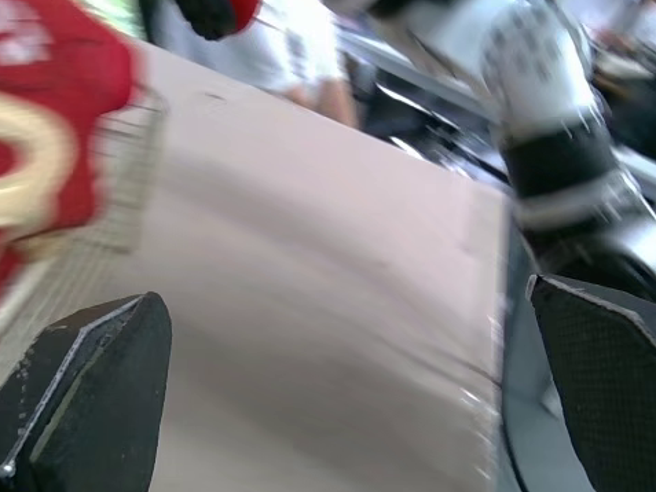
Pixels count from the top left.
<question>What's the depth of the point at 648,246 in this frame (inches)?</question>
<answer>It's about 11.3 inches away.</answer>
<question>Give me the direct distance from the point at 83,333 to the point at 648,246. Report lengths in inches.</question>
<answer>About 11.6 inches, straight-line.</answer>
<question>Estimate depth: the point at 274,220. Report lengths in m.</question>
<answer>The depth is 0.442 metres.</answer>
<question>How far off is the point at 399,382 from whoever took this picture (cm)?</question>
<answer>Looks like 32.8 centimetres.</answer>
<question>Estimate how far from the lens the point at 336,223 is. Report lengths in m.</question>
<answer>Its depth is about 0.474 metres.</answer>
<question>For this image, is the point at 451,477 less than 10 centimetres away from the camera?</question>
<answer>No</answer>
